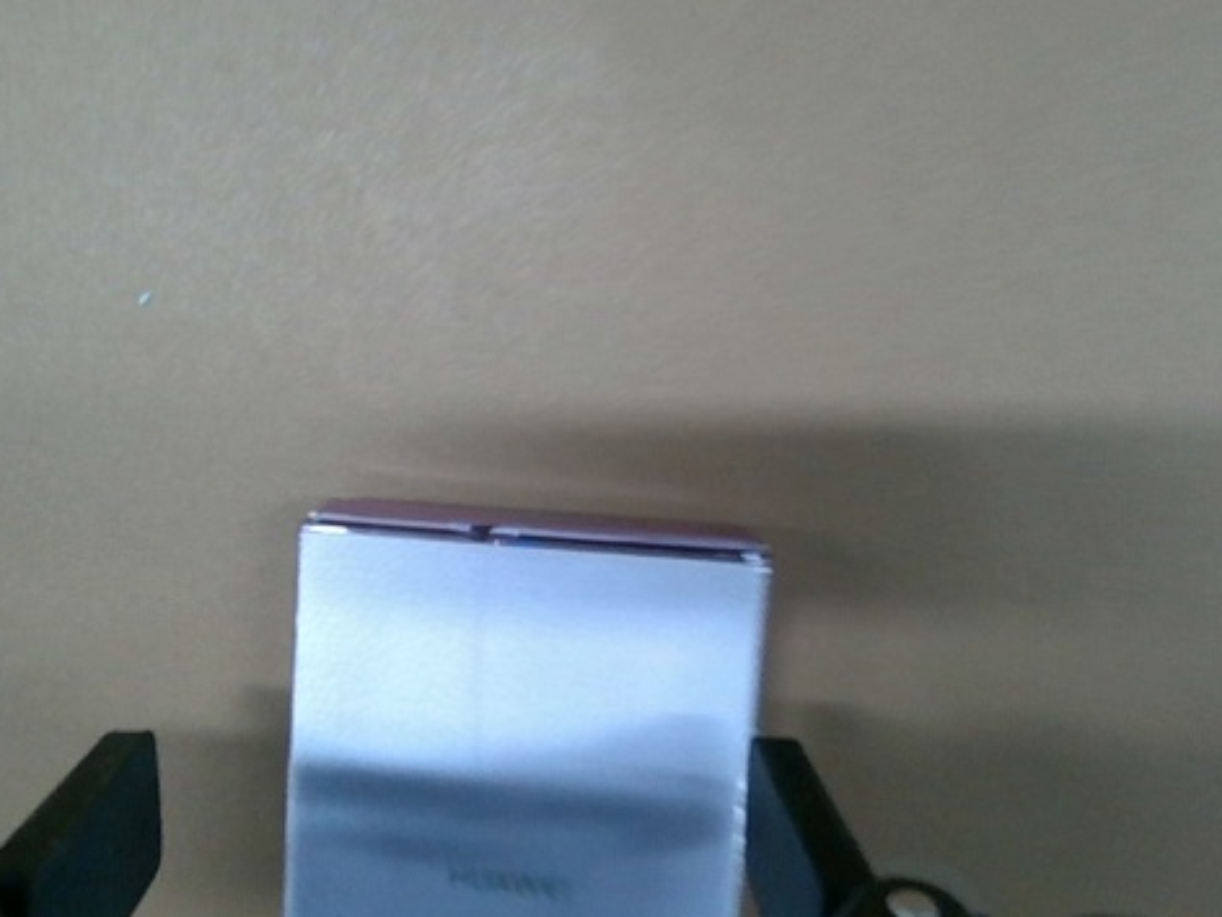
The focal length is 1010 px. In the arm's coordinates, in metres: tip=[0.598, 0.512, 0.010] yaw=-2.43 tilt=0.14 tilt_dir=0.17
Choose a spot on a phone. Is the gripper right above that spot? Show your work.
Phone: at (526, 755)
Spot straight below the gripper: (463, 762)
Offset right in the image ≈ 0.011 m
Offset up in the image ≈ 0.004 m
Image right, in the arm's axes = (cos(yaw), sin(yaw)) = (cos(-2.43), sin(-2.43)) = (-0.757, -0.653)
Image up, in the arm's axes = (-sin(yaw), cos(yaw)) = (0.653, -0.757)
Move = offset right × image right + offset up × image up = 0.011 × (-0.757, -0.653) + 0.004 × (0.653, -0.757) = (-0.006, -0.010) m
Target = tip + move = (0.598, 0.512) + (-0.006, -0.010) = (0.592, 0.502) m
Distance to move = √((-0.006)² + (-0.010)²) = 0.012 m
Lined up (within 0.02 m)? 0.012 < 0.02, so yes
